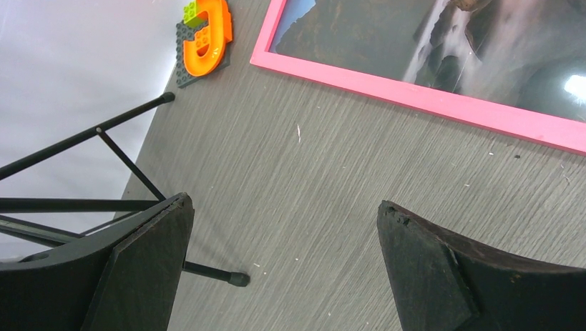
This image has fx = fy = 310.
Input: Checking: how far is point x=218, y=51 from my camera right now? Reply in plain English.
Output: The distance from the camera to point x=218, y=51 is 47.5 cm.
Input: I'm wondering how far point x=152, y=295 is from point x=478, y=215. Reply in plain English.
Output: Point x=478, y=215 and point x=152, y=295 are 28.0 cm apart.
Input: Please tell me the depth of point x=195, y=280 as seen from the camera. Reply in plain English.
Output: Point x=195, y=280 sits 48.7 cm from the camera.
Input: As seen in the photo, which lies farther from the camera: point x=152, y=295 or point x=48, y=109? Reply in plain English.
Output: Of point x=152, y=295 and point x=48, y=109, the one farther from the camera is point x=48, y=109.
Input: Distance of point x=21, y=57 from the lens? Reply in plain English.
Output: Point x=21, y=57 is at a depth of 45.2 cm.
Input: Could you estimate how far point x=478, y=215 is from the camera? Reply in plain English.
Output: Point x=478, y=215 has a depth from the camera of 28.0 cm.
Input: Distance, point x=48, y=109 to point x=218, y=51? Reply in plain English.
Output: The segment joining point x=48, y=109 and point x=218, y=51 has a length of 30.5 cm.
